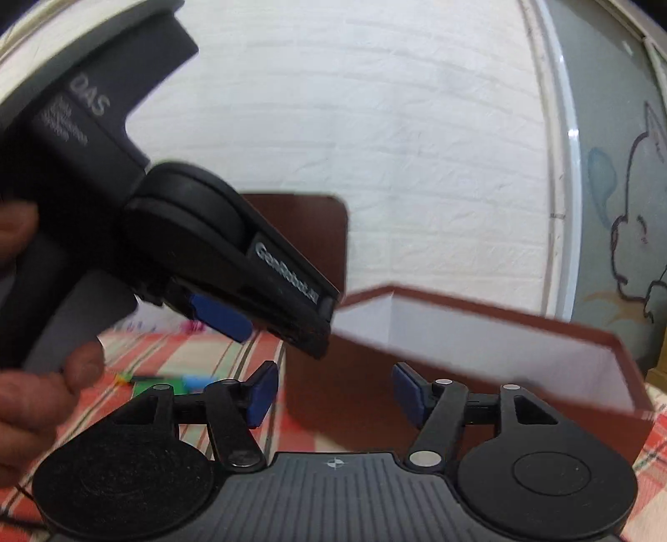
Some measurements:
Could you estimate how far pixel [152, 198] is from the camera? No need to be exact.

roughly 7 cm

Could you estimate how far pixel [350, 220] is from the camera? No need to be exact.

roughly 53 cm

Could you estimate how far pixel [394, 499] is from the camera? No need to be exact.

roughly 5 cm

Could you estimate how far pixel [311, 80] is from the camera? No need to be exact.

roughly 47 cm

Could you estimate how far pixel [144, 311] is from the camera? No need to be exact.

roughly 49 cm

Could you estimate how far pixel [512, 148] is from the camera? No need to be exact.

roughly 54 cm

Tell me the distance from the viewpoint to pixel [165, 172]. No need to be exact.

roughly 7 cm

